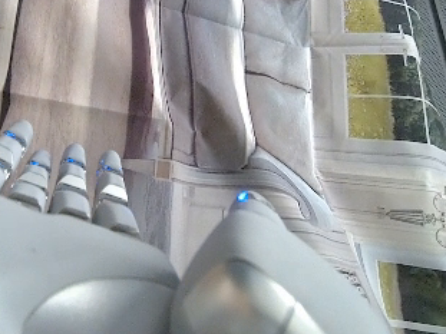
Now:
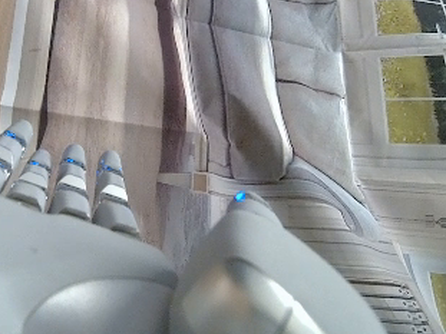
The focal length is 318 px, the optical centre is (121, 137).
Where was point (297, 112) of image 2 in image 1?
[263, 104]
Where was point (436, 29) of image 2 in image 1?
[399, 29]
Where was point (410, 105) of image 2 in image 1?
[370, 102]
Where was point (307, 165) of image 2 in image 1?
[269, 156]
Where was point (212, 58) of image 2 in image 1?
[183, 46]
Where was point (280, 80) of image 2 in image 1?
[249, 72]
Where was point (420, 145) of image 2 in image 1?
[376, 140]
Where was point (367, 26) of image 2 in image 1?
[335, 23]
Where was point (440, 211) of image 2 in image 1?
[391, 204]
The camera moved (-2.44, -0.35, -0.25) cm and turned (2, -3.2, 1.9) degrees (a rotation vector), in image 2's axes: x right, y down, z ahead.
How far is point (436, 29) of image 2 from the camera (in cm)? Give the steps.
Match in image 1: (399, 29)
Lens distortion: small, but non-square pixels can throw off triangulation
Depth by eye: about 58.7 cm
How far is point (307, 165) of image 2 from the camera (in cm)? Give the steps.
Match in image 1: (269, 156)
Lens distortion: small
Without the rotation = (269, 156) rotated by (-2, 3.2, -1.9) degrees = (292, 162)
Parallax in x = 292 - 307 = -15 px
Pixels from centre = 292 - 121 = 171 px
Depth = (focal length * move right - pixels from centre * move ahead) / parallax = (318 * (-2.44) - 171 * (-0.25)) / (-15) = (-775.92 - (-42.75)) / (-15) = -733.17 / (-15) = 48.9 cm
